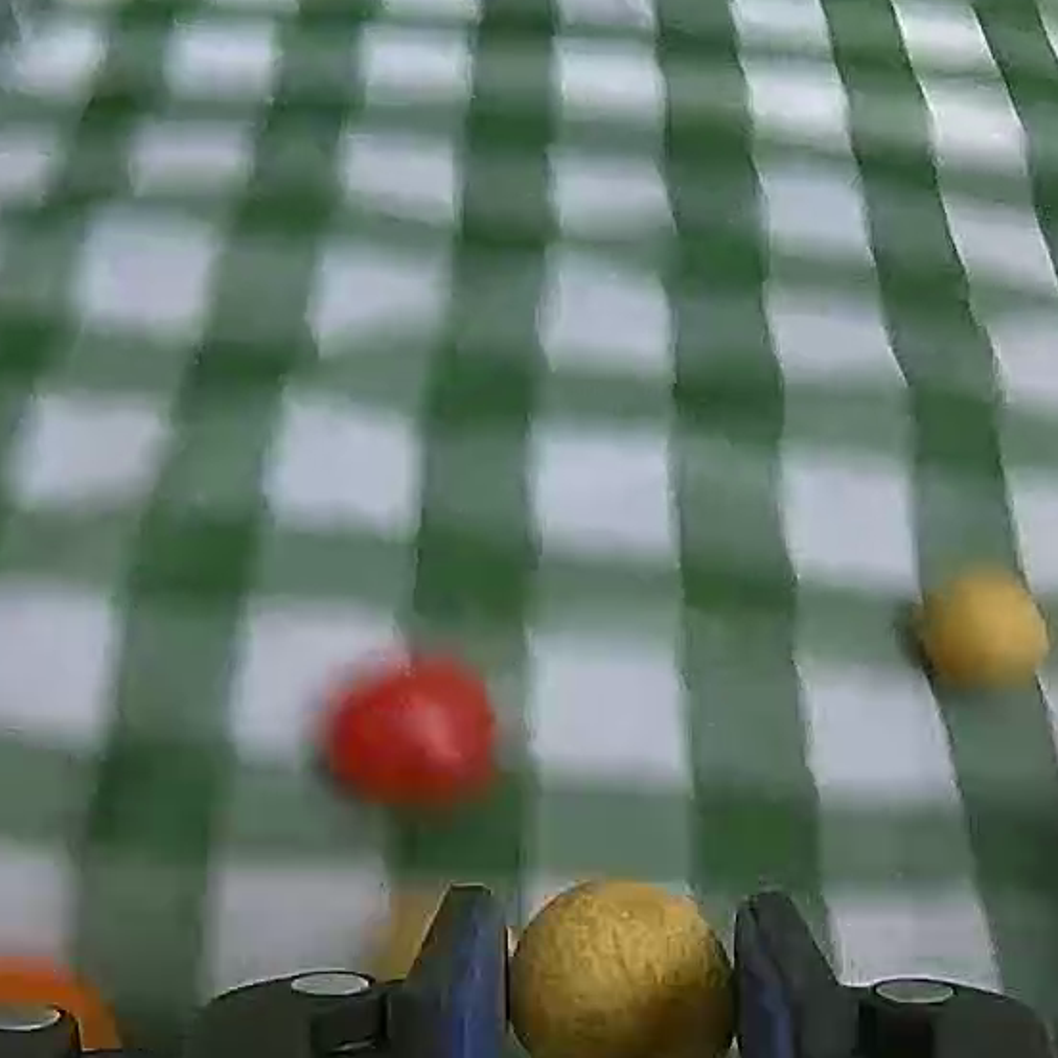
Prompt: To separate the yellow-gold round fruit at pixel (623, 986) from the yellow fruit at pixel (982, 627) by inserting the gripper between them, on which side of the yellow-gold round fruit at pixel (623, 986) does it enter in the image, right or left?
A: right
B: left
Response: A

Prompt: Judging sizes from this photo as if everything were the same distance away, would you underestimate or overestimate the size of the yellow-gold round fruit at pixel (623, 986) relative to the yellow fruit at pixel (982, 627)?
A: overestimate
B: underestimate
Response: A

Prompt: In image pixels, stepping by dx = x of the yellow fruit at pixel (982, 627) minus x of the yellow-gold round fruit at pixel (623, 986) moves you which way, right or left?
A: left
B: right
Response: B

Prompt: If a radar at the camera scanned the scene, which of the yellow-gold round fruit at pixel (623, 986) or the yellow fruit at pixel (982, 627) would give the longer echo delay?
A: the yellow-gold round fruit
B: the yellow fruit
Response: B

